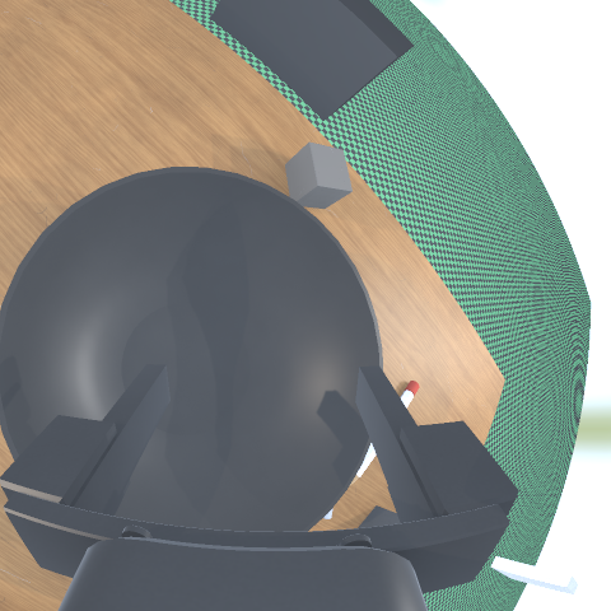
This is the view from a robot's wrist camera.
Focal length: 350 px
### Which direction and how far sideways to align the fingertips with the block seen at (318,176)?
3.4 cm to the right

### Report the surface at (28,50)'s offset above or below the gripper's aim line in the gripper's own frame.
20.4 cm up

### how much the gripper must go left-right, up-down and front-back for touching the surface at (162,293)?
6.1 cm to the left, 1.5 cm up and 8.1 cm forward

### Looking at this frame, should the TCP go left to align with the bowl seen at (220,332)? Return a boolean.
true

